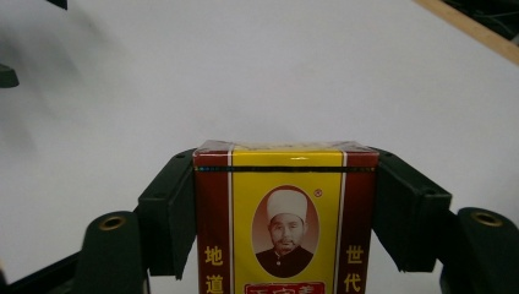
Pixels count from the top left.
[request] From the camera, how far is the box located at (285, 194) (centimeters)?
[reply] 7.5 cm.
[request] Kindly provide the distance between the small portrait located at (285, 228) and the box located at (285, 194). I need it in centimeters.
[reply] 1.1 cm.
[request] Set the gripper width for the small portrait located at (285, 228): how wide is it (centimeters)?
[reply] 1.9 cm.
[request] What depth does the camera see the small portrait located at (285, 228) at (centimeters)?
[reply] 7.7 cm.
